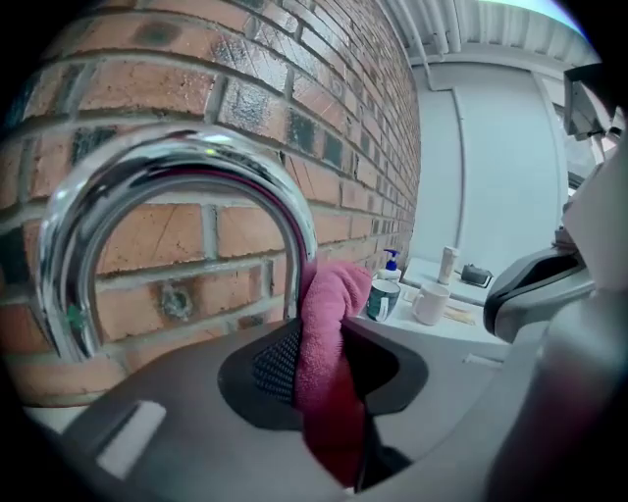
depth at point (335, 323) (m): 0.088
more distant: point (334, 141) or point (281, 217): point (334, 141)
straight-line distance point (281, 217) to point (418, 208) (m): 1.357
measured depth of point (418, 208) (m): 1.067
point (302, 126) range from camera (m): 0.153
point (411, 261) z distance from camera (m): 1.028
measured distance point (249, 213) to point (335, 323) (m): 0.124
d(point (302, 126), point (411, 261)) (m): 1.181
